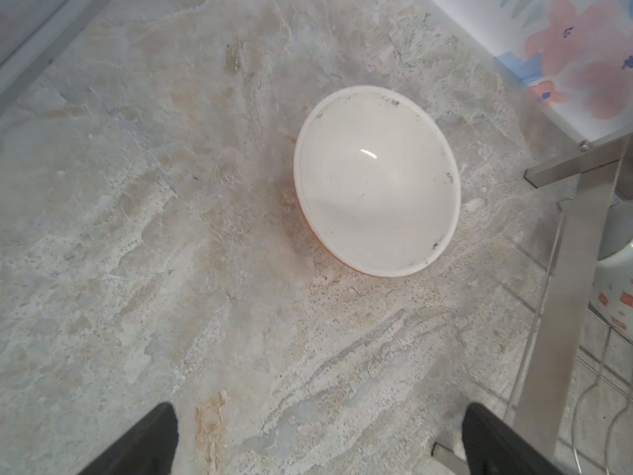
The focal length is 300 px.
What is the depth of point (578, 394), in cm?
28.6
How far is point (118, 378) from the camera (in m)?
0.18
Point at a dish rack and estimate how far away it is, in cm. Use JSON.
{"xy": [609, 416], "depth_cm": 29.3}
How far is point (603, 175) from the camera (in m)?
0.25
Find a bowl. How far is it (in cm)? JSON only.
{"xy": [375, 167], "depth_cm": 23.8}
